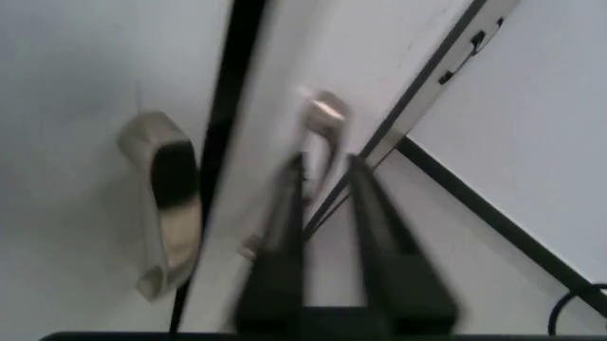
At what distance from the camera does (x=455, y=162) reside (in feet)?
2.91

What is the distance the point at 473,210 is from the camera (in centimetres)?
89.2

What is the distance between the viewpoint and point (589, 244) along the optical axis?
78.6 cm

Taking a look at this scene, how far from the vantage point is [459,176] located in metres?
0.90
